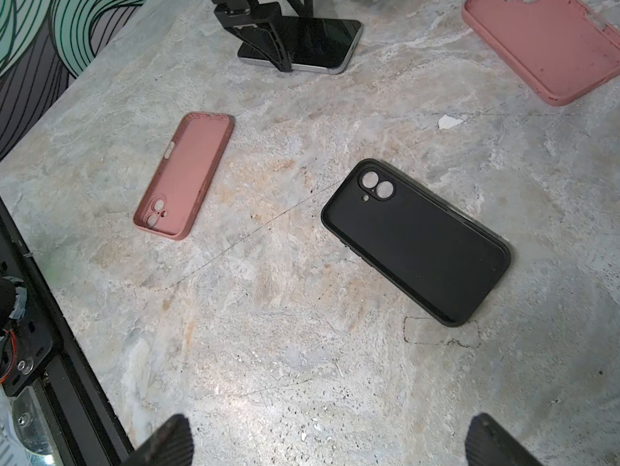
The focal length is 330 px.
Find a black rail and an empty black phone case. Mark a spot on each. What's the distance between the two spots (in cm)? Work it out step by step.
Black rail: pixel (15, 262), depth ≈ 40.8 cm
Empty black phone case: pixel (415, 242), depth ≈ 27.4 cm
Difference in the image plane ≈ 46.6 cm
Depth difference = 40.8 − 27.4 = 13.4 cm
Straight-line distance = √(difference in the image plane² + depth difference²) = √(46.6² + 13.4²) = 48.5 cm
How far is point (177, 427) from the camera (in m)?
0.082
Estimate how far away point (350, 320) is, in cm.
27.0
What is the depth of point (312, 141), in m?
0.344
